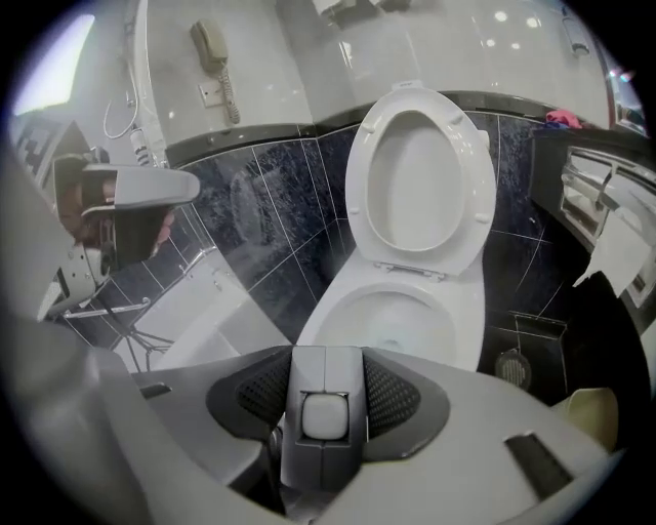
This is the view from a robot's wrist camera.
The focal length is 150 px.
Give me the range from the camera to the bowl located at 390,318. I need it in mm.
424 millimeters
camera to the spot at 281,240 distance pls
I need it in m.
0.547 meters
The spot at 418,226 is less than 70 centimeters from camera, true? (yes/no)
Yes
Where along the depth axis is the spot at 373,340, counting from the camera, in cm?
43.0 centimeters
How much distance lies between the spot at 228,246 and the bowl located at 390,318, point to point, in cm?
51.4 centimeters
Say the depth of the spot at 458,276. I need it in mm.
342 millimeters
